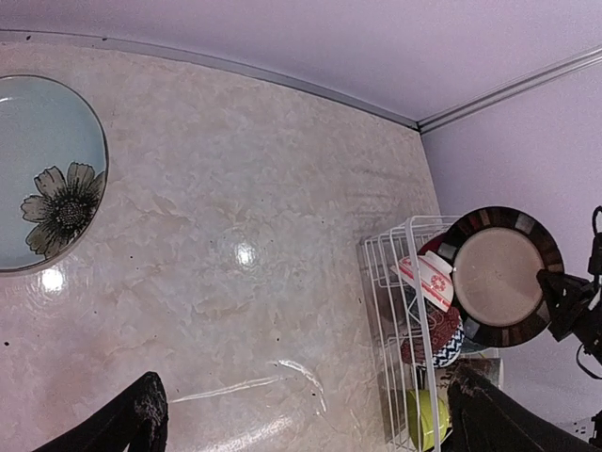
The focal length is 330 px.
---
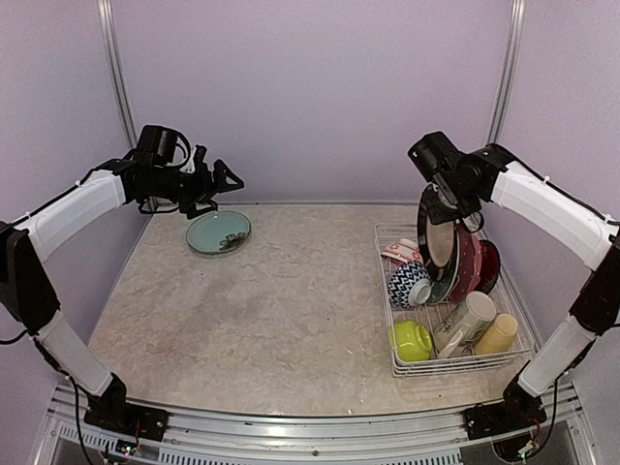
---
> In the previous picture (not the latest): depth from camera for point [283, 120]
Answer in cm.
48.6 cm
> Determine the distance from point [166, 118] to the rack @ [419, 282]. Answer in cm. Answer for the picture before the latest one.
38.6 cm
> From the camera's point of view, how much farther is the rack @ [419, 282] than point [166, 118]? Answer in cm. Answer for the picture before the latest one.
6.8 cm
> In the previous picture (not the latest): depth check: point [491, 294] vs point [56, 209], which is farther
point [491, 294]
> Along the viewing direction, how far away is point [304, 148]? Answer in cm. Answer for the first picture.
50.2 cm
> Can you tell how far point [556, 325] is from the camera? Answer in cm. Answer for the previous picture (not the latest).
33.4 cm
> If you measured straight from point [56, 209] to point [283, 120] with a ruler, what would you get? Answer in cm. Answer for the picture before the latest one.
34.1 cm
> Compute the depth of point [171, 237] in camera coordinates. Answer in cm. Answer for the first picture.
33.5 cm
